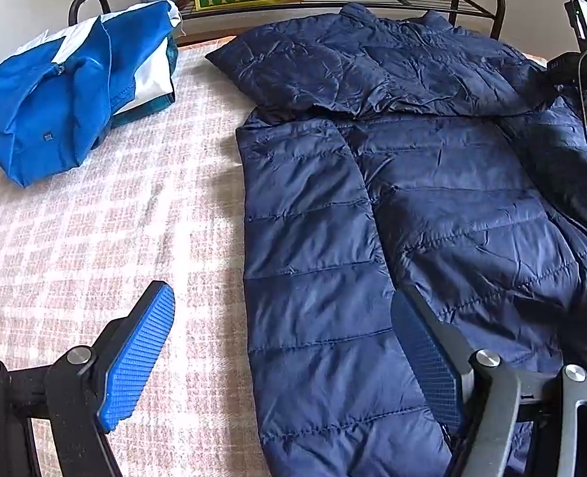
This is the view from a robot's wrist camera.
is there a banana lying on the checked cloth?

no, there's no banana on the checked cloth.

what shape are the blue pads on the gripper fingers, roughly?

they're roughly long rectangles with rounded ends.

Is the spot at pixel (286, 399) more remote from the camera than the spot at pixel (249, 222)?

no

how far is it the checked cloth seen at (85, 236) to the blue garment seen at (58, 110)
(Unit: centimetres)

15.6

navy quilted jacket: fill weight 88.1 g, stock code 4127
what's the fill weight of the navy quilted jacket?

the navy quilted jacket's fill weight is 88.1 g.

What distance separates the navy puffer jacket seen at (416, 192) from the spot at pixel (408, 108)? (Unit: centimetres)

12.5

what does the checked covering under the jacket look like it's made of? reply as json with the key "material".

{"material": "woven fabric"}

